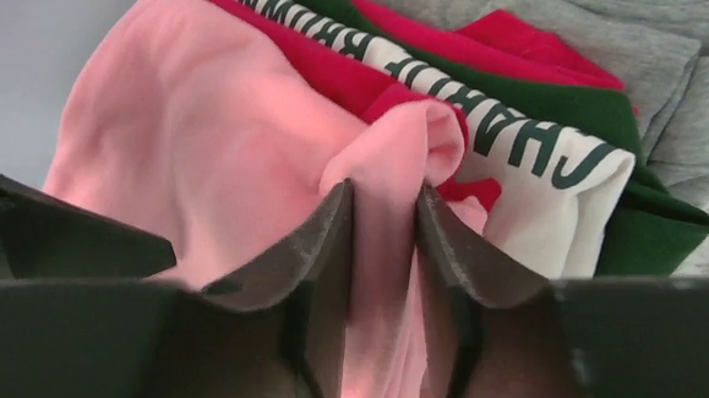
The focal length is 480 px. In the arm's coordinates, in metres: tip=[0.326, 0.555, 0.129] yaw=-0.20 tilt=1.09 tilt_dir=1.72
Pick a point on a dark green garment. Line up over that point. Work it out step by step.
Dark green garment: pixel (654, 230)
Where the gripper would land: (501, 192)
Error right in the picture ~ 0.071 m
Error up in the picture ~ -0.011 m
Picture right, in the arm's axes = (cos(yaw), sin(yaw)) = (cos(-0.20), sin(-0.20)) = (0.980, -0.199)
Picture up, in the arm's axes = (-sin(yaw), cos(yaw)) = (0.199, 0.980)
Move = error right * picture right + error up * picture up = 0.071 * (0.980, -0.199) + (-0.011) * (0.199, 0.980) = (0.067, -0.025) m
Goal = tip + move = (0.326, 0.555) + (0.067, -0.025) = (0.393, 0.530) m
Length of the move = sqrt(0.067**2 + (-0.025)**2) = 0.072 m
Lined up to begin with (within 0.02 m)? 0.072 >= 0.02, so no
